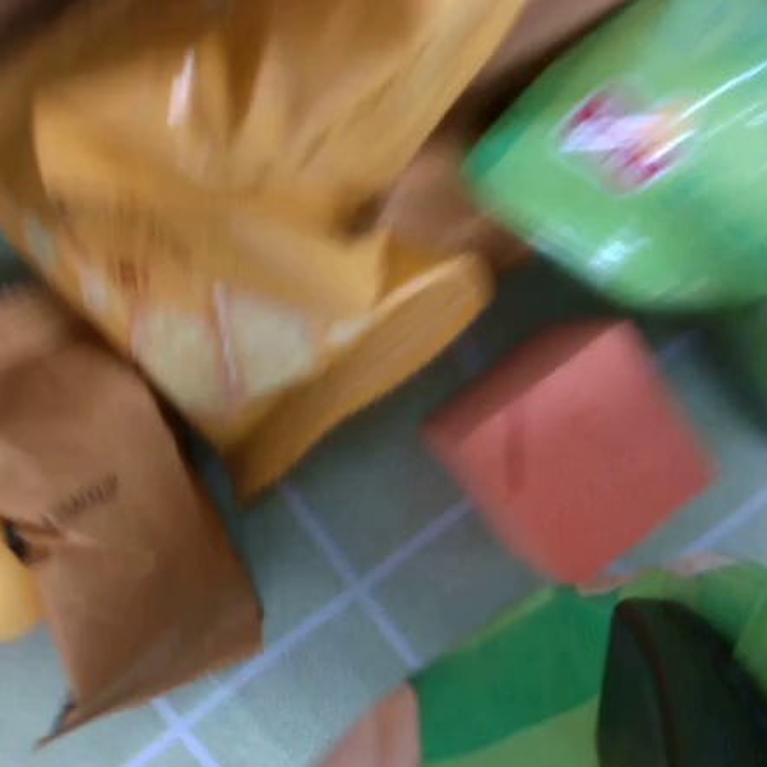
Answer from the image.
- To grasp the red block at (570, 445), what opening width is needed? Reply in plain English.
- roughly 0.044 m
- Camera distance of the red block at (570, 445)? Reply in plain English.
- Close to 0.207 m.
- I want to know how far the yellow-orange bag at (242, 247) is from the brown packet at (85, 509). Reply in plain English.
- ~0.055 m
